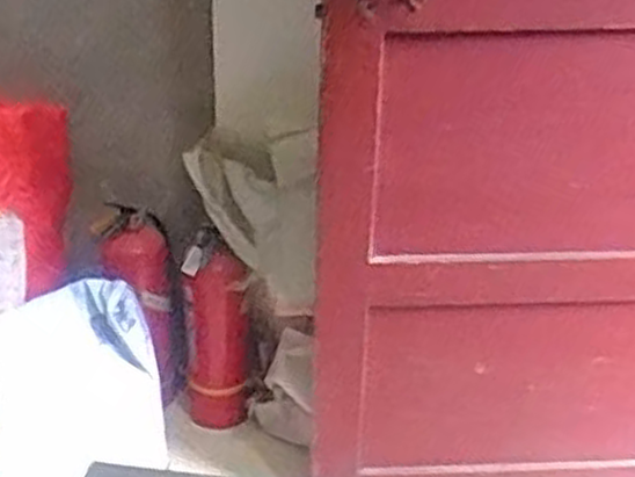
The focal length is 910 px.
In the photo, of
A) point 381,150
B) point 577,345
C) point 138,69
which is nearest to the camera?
point 381,150

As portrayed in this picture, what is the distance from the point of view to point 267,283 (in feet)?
5.537

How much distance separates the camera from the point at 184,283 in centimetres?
179.0

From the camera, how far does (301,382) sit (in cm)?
173.9

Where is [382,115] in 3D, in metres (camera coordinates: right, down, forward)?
(0.096, -0.181, 1.380)

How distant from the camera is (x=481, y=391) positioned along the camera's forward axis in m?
1.583

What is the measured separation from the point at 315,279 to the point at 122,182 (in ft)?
1.547

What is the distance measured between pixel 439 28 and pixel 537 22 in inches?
4.96

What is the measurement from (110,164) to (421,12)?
2.667 feet

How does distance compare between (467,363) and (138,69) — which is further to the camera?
(138,69)

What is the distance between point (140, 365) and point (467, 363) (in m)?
0.582

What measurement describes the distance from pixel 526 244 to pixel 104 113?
0.866 metres

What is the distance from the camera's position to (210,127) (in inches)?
68.56

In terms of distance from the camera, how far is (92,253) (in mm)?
1835

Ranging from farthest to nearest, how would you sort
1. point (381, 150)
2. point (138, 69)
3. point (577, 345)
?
point (138, 69)
point (577, 345)
point (381, 150)

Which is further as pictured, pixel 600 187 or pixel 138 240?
pixel 138 240

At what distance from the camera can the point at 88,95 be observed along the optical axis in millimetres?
1809

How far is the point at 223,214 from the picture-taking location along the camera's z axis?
1741mm

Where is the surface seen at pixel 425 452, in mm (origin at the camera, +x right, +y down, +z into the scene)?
(200, 393, 1669)

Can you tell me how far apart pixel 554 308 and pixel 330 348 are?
39.9 cm

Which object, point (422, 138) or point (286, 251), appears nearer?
point (422, 138)

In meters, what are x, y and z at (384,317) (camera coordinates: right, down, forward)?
(0.113, 0.135, 1.557)

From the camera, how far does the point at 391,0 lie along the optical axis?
125.5cm
